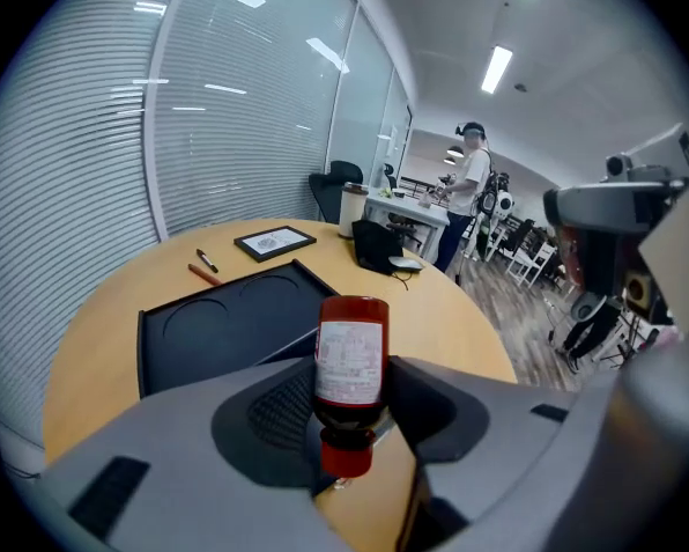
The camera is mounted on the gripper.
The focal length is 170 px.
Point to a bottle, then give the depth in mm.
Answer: (352, 366), 82 millimeters
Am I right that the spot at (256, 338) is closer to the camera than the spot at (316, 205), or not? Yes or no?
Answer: yes
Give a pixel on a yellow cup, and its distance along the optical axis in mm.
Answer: can't see any yellow cup
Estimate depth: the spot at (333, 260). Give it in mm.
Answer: 477 millimeters
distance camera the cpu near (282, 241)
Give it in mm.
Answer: not found
